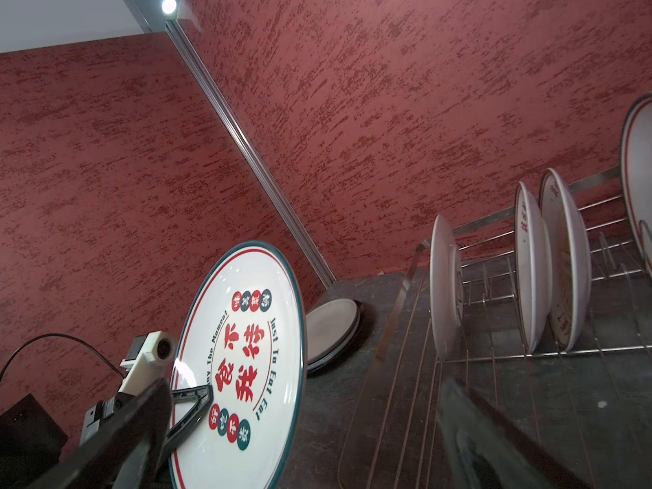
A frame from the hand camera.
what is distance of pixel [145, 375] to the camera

~28.8 centimetres

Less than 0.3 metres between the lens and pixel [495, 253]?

no

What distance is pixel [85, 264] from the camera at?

~59.0 centimetres

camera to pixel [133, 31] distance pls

~75.6 centimetres

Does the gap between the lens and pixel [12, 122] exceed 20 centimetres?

yes

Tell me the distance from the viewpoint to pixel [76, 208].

~59.6 centimetres

